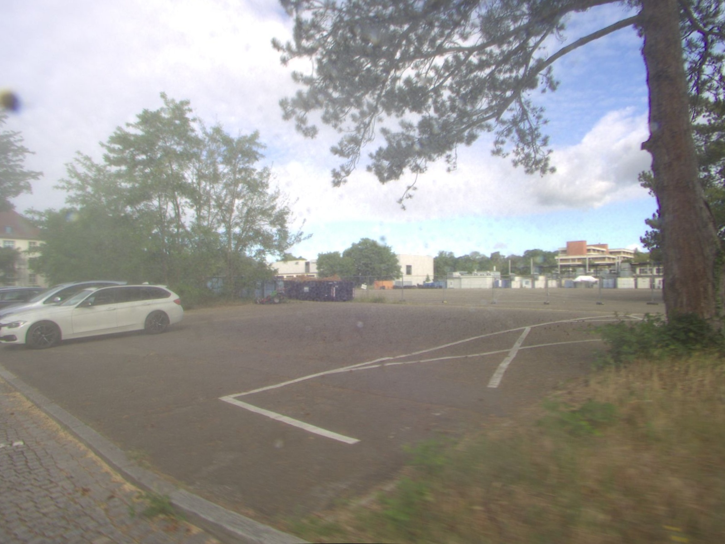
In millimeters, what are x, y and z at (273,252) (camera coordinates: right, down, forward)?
(-5381, -1142, 26575)

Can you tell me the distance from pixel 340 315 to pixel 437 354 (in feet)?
28.8

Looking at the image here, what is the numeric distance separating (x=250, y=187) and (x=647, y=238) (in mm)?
33856

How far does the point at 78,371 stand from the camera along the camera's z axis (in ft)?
25.2

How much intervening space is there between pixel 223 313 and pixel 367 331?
9474mm

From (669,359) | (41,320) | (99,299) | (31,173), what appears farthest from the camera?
(31,173)

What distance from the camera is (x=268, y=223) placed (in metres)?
27.2

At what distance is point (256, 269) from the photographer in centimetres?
2679

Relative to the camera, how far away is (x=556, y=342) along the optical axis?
32.3 ft

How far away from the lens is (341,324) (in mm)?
14001

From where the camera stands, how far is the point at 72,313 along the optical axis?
11087mm

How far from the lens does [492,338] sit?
10516 mm

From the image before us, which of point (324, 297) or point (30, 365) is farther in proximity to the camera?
point (324, 297)

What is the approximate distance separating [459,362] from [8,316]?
10.8 m

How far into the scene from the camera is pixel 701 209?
6.89 meters

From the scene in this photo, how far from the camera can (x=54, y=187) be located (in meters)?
18.7

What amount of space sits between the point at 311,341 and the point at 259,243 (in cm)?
1794

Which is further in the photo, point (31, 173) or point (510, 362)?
point (31, 173)

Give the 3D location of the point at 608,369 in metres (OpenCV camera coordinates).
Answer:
(3.54, 1.35, 6.53)

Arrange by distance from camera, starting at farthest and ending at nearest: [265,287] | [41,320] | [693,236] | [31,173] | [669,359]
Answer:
[31,173]
[265,287]
[41,320]
[693,236]
[669,359]

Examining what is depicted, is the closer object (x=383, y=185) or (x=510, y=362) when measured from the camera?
(x=510, y=362)

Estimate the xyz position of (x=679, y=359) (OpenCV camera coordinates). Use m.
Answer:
(4.53, 1.21, 6.55)

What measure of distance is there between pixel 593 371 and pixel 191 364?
6704mm
